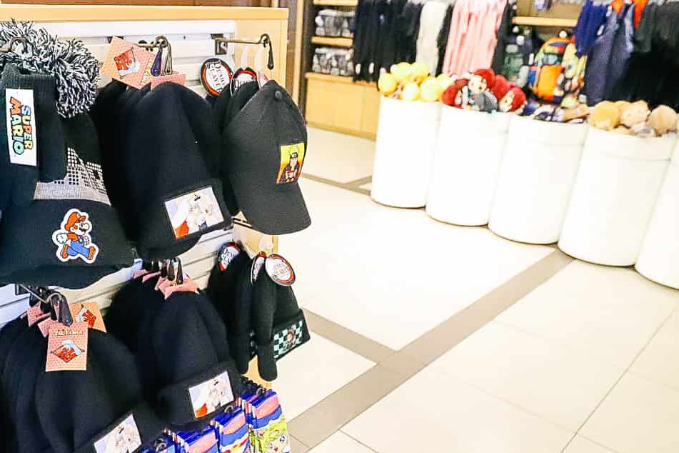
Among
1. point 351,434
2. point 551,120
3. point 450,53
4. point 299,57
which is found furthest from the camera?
point 299,57

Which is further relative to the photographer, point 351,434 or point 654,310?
point 654,310

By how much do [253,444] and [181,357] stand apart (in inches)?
15.1

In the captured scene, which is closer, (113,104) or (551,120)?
(113,104)

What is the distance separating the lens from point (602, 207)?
3990 mm

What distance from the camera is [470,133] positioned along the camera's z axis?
4332 millimetres

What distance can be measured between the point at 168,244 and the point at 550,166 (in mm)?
3546

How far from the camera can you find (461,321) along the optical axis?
10.6 feet

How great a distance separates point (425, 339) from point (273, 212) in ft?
6.79

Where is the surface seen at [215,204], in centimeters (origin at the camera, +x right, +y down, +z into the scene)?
(-23, -4, 106)

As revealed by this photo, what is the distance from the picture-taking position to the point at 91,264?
85 centimetres

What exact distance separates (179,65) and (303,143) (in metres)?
0.36

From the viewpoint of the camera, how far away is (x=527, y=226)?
4.30 m

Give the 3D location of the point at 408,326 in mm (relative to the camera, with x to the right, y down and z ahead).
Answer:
(342, 527, 3142)

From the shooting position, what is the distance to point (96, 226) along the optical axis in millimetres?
857

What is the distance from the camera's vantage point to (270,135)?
1.11 meters

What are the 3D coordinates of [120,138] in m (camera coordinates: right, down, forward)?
(-0.37, -0.15, 0.98)

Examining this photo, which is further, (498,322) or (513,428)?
(498,322)

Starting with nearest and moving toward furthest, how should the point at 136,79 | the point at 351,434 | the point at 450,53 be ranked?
1. the point at 136,79
2. the point at 351,434
3. the point at 450,53

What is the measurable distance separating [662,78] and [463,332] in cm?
349

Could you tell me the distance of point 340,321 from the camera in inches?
123

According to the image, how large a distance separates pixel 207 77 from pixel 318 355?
185 cm

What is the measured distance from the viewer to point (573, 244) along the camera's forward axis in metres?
4.14
